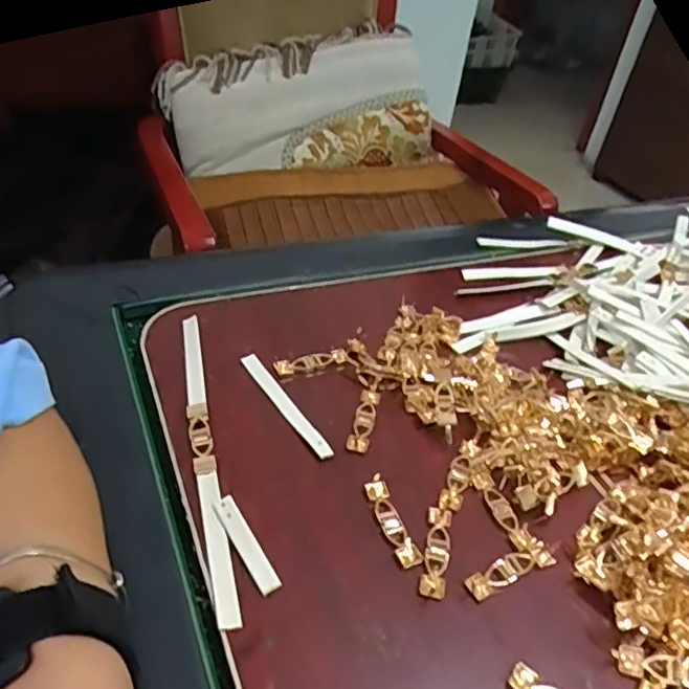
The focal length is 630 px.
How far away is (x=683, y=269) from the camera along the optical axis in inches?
22.04

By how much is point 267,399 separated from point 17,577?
0.623 feet

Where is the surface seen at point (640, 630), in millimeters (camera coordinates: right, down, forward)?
(134, 130, 287)

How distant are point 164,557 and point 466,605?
0.147 meters

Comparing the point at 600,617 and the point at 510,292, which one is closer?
the point at 600,617

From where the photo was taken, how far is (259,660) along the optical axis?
27.1 cm

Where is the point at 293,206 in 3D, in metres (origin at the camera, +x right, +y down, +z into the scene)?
(-0.084, -0.229, 1.048)

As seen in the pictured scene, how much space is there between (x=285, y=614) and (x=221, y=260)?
0.294 metres

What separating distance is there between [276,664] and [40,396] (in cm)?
15.9

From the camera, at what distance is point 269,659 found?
272mm

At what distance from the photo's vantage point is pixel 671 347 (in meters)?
0.437

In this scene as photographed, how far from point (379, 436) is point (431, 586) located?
98 millimetres

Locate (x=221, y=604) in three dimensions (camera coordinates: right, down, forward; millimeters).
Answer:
(-55, 117, 284)

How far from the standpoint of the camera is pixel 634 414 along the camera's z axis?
0.389 meters

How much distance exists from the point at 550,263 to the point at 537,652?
1.167ft

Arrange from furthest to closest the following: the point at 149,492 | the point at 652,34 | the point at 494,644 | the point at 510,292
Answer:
the point at 652,34
the point at 510,292
the point at 149,492
the point at 494,644

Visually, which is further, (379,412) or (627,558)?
(379,412)

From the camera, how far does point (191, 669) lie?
273 mm

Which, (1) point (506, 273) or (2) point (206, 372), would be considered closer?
(2) point (206, 372)

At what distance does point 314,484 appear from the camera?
34.6cm

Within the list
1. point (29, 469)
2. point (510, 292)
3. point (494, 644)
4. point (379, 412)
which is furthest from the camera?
point (510, 292)

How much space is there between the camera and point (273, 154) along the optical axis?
1.075 metres

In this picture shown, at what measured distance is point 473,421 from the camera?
15.19 inches
